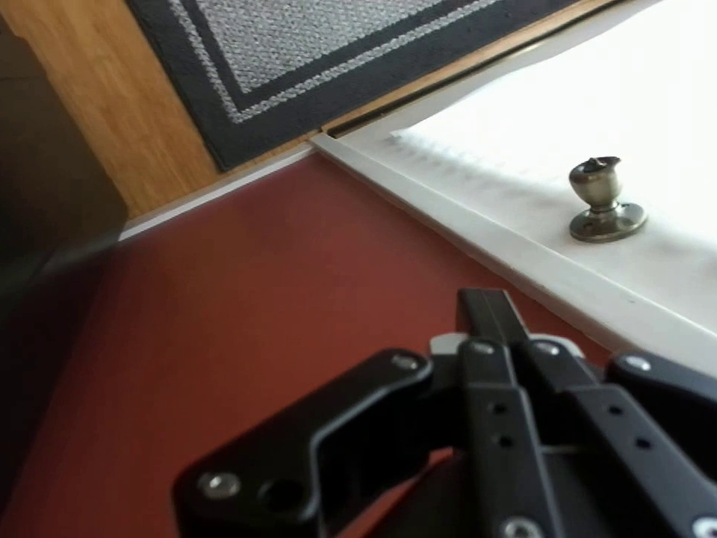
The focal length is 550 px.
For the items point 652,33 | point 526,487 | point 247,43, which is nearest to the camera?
point 526,487

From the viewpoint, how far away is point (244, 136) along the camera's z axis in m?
1.252

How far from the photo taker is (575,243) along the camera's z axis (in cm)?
48.4

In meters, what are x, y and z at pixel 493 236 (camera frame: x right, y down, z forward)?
(0.128, -0.031, 0.513)

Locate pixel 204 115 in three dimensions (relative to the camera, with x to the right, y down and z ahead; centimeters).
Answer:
(-33.5, -33.5, 121.5)

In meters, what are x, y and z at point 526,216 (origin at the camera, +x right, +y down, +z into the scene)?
(0.176, -0.055, 0.567)

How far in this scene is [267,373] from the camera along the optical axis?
0.477m

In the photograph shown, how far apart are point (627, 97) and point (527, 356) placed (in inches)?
29.77

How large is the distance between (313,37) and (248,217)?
51.1 centimetres

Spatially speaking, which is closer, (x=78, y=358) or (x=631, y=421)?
(x=631, y=421)

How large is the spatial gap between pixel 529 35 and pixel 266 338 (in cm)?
116.2

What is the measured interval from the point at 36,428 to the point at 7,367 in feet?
0.192

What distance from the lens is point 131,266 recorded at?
0.932 meters

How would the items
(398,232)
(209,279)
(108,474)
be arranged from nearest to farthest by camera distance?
(108,474), (398,232), (209,279)

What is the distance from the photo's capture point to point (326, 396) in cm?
11.0

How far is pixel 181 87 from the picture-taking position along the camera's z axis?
1.185 meters

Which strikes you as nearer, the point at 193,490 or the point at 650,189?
the point at 193,490

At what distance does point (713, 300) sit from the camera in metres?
0.356

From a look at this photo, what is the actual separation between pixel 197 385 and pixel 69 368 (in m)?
0.223

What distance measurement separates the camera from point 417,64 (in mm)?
1301

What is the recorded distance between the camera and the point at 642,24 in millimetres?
1079

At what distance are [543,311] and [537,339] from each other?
0.293 m

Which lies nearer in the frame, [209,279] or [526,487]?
[526,487]
